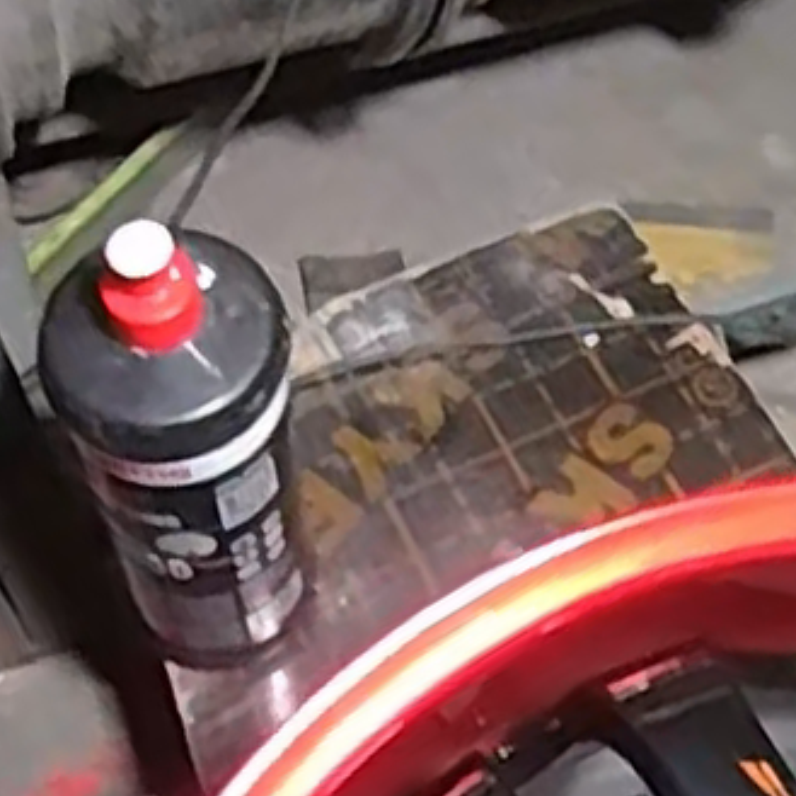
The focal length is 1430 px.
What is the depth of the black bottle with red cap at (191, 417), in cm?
51.7
